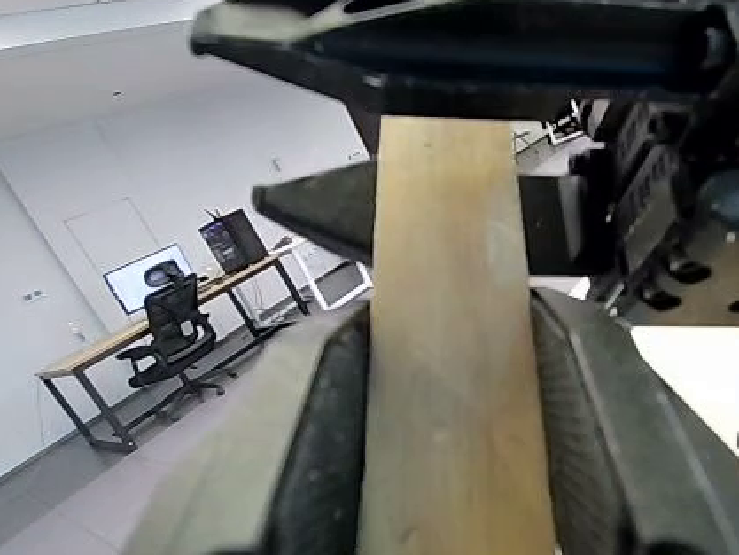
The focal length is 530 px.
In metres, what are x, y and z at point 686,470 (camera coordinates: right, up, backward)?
(0.033, -0.020, -0.052)

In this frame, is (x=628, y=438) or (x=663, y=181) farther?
(x=663, y=181)

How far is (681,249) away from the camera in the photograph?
11.0 cm

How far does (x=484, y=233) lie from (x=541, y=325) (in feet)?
0.066

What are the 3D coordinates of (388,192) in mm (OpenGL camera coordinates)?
(4, 16, -99)

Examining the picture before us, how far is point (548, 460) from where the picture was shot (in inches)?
3.03

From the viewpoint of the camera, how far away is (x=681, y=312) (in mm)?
131

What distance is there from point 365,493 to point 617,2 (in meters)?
0.083

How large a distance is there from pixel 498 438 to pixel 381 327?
26 mm

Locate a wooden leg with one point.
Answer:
(449,422)

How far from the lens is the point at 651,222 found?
11.8cm

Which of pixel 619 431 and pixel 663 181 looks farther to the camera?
pixel 663 181

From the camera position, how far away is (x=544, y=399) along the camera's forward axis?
0.080m

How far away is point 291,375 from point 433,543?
0.102 feet

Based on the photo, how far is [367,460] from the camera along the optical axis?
0.261 ft

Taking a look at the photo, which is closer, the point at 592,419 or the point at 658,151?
the point at 592,419

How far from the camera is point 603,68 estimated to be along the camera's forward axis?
8.6cm

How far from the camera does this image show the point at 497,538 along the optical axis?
0.240ft
